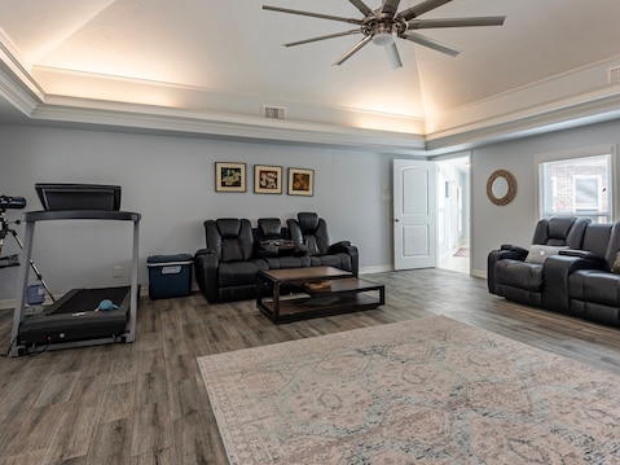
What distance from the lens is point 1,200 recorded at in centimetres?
417

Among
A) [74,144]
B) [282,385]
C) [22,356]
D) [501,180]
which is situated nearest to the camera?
[282,385]

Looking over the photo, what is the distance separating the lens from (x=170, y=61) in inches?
188

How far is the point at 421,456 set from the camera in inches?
68.3

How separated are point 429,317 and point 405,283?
1.98 metres

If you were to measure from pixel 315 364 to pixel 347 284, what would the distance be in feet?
6.38

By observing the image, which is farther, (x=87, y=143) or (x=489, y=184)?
(x=489, y=184)

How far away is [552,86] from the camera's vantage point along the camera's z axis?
468cm

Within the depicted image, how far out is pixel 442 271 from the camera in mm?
7025

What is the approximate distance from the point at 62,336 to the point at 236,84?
389 centimetres

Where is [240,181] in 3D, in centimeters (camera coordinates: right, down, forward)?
(-112, -83, 587)

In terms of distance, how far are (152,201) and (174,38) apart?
2.26m

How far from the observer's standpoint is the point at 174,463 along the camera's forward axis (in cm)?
177

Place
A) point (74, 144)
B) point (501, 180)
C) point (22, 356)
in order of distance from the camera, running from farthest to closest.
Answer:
point (501, 180) → point (74, 144) → point (22, 356)

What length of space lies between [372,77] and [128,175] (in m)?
4.00

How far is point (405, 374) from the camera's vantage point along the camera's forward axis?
2.59 meters

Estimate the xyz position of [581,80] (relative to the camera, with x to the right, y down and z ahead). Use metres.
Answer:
(3.40, -1.89, 4.35)

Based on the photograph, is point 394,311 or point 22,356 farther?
point 394,311

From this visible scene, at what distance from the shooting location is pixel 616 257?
3.99 meters

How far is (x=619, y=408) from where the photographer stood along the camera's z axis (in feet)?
6.82

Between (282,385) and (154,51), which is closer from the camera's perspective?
(282,385)

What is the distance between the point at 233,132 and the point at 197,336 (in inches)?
119

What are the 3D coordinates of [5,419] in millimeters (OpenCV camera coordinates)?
(-1761, 1079, 2185)
